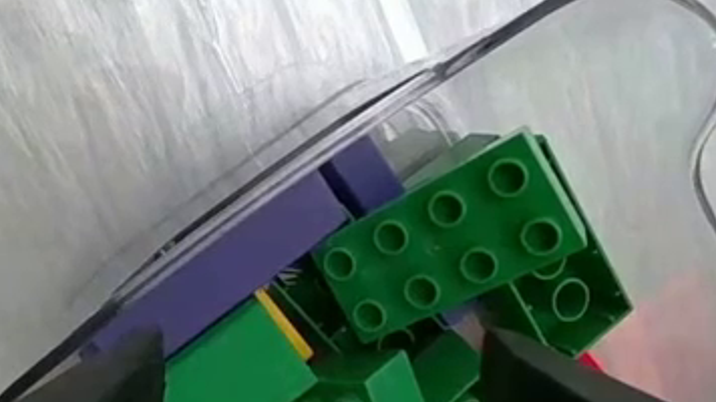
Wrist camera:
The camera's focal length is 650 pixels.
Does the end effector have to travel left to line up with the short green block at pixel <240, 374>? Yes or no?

Yes.

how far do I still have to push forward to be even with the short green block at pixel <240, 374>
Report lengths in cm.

About 5.9 cm.

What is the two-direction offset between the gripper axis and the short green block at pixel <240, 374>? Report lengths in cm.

Left by 1.9 cm, then down by 4.1 cm.

